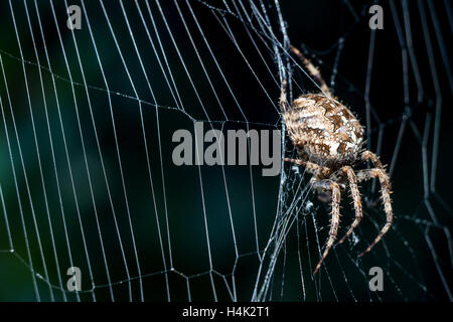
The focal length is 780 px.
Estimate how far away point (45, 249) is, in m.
0.14
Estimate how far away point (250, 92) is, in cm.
15.2
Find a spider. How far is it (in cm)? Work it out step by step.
Location: (332, 151)
Opposite edges: (292, 46), (370, 248)
Span in the image = √((370 − 292)² + (248 − 46)²) = 217 px
Real span ≈ 3.2 cm
Distance = focal length × real span / span in the image = 780 × 3.2 / 217 = 11.5 cm
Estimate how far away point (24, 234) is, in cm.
13.7
